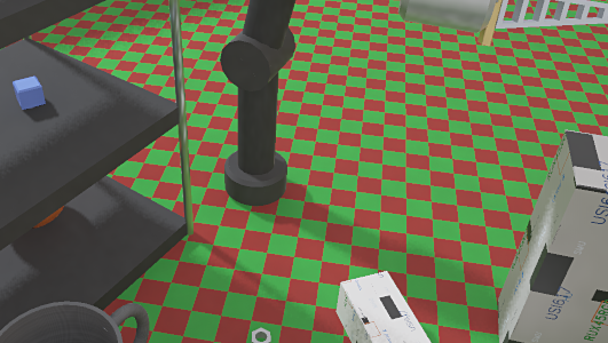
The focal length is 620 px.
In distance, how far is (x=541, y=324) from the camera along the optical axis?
509 millimetres

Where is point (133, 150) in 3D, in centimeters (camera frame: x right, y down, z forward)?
(-13.9, -1.7, 50.1)

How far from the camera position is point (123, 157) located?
493mm

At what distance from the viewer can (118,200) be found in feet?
2.094

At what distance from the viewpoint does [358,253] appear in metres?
0.630

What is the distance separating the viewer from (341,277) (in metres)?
0.605

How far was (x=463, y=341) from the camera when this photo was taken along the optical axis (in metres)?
0.560

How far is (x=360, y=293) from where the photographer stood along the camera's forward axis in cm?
53.8

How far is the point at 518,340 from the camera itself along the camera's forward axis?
527 millimetres

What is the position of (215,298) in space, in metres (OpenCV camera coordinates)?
(-0.081, 0.117, 0.574)

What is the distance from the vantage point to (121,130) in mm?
501

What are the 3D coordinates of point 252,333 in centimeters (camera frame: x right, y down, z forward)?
(-4.5, 13.8, 53.9)
